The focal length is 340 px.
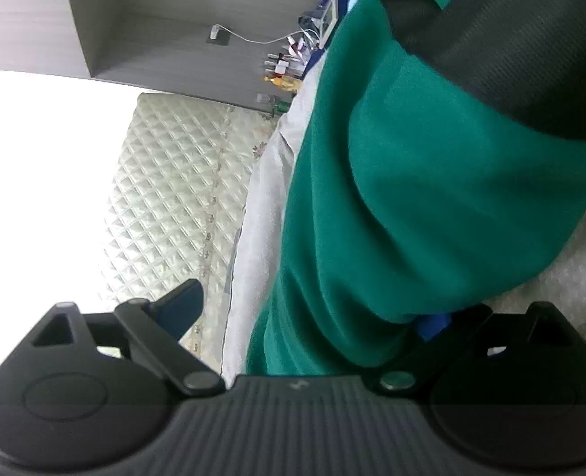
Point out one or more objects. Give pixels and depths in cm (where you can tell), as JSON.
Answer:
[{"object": "black mesh band", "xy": [521, 51]}, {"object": "quilted cream mattress", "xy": [169, 195], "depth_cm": 98.5}]

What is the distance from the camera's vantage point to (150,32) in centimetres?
113.8

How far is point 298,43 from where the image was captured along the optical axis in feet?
3.937

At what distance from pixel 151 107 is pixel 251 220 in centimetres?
67.3

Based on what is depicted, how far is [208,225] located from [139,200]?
23.8cm

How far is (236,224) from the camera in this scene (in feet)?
3.365

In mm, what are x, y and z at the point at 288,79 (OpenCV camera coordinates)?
(-20, -569, 1106)

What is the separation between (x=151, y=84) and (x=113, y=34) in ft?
1.127

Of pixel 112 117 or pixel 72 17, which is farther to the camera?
pixel 112 117

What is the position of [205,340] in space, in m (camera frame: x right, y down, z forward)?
(-0.255, 0.301, 0.920)

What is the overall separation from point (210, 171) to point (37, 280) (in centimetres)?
74.6

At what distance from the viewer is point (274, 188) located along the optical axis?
0.682 meters

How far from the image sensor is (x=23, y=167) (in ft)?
3.115

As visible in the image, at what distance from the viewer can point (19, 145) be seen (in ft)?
3.124

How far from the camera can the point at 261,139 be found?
1.122 meters

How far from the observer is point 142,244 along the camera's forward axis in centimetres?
93.7

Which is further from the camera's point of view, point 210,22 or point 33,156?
point 210,22
